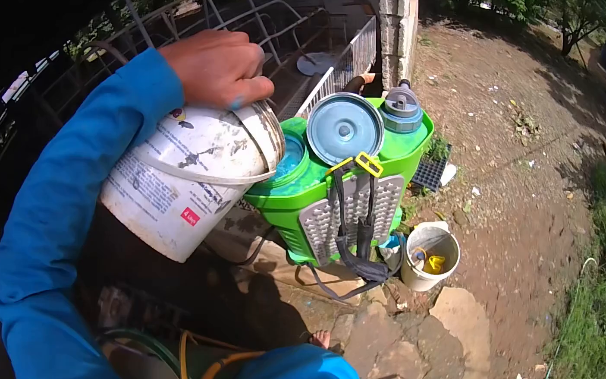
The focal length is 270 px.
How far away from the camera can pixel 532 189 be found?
1691 mm

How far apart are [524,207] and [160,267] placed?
279.2 cm

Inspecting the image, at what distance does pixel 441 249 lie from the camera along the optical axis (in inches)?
52.83

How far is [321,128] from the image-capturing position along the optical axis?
17.69 inches

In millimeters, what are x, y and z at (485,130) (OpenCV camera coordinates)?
(1744, -633, 2072)

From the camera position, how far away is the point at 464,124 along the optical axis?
216.8 centimetres

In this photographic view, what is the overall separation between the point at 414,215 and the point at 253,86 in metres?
1.691

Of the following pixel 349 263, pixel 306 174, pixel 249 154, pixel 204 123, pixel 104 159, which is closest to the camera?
pixel 104 159

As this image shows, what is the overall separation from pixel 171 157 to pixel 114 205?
0.242ft

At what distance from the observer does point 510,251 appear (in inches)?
57.04

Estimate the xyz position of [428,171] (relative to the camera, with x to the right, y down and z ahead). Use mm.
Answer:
(888, -145, 1734)

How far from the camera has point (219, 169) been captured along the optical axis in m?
0.259

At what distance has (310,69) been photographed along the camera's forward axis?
2.210 meters

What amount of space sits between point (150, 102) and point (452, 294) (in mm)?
1726

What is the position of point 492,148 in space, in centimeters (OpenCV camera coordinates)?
(171.9, -44.0, 195.7)

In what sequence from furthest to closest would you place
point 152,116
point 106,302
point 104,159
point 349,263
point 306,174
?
point 106,302 > point 349,263 > point 306,174 > point 152,116 > point 104,159

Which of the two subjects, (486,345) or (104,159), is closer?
(104,159)

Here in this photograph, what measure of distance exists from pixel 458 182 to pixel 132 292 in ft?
8.333

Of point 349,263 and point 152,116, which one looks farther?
point 349,263

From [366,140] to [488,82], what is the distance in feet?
10.608

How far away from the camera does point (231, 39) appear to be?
0.220m

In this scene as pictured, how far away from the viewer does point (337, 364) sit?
474 mm

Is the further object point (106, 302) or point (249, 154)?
point (106, 302)
